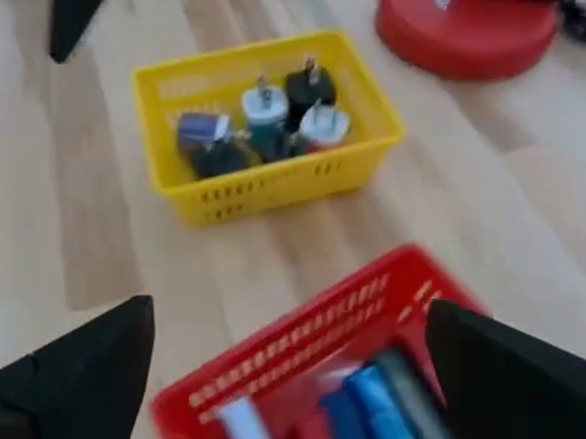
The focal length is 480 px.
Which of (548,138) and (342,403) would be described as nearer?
(342,403)

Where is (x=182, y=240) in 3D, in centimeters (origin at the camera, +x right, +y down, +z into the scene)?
(-7.3, 1.4, 30.7)

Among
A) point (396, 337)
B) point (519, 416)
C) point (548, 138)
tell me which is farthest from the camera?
point (548, 138)

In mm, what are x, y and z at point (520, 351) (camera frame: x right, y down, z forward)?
(37, 22, 81)

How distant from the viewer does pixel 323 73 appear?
0.34 meters

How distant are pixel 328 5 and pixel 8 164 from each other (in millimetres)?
320

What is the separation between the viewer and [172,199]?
27.1 centimetres

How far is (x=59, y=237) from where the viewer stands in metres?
0.30

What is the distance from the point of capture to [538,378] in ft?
0.25

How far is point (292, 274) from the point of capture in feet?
0.97

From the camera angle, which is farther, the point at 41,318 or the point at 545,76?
the point at 545,76

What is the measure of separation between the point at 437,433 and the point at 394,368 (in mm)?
33

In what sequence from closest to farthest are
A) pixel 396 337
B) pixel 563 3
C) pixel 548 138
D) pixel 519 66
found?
pixel 396 337
pixel 548 138
pixel 519 66
pixel 563 3

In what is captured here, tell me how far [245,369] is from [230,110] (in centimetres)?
20.4

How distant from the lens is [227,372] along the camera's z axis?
8.36 inches

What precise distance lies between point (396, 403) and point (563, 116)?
0.924 feet

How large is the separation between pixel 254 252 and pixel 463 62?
235mm

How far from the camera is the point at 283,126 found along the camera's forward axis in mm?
332

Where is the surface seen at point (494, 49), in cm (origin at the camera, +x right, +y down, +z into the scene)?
(15.7, -13.4, 39.4)

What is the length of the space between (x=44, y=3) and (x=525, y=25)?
0.44m

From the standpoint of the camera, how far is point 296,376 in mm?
259

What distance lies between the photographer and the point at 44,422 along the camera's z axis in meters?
0.06
